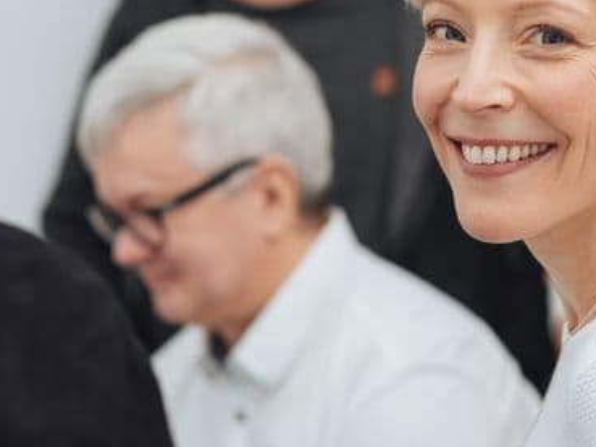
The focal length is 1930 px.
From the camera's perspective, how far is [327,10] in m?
3.06

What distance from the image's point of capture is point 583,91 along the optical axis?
133cm

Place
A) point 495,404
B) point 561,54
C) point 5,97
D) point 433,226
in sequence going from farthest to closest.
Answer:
point 5,97 > point 433,226 > point 495,404 > point 561,54

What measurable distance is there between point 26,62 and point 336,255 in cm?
156

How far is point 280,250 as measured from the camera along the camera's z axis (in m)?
2.29

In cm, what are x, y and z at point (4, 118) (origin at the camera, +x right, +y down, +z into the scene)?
(-57, -20, 372)

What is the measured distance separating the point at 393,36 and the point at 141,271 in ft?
2.72

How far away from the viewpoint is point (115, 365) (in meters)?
1.05

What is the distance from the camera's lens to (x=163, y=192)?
2.29 metres

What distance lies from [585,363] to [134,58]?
3.83ft

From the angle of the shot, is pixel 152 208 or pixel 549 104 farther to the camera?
pixel 152 208

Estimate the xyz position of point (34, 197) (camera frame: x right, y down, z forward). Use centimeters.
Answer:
(-51, -5, 375)

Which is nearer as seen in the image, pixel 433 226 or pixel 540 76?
pixel 540 76

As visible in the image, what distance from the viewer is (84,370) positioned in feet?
3.41

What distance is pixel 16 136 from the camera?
12.2 feet

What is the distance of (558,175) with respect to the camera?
137cm

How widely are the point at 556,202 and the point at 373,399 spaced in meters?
0.79

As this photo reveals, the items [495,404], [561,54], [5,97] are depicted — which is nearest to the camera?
[561,54]

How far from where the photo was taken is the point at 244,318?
2.28 metres

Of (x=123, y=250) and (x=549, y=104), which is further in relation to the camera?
(x=123, y=250)

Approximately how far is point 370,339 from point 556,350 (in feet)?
2.64

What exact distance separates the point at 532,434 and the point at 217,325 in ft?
3.17

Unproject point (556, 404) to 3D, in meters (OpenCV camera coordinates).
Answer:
(0.18, 0.13, 1.34)
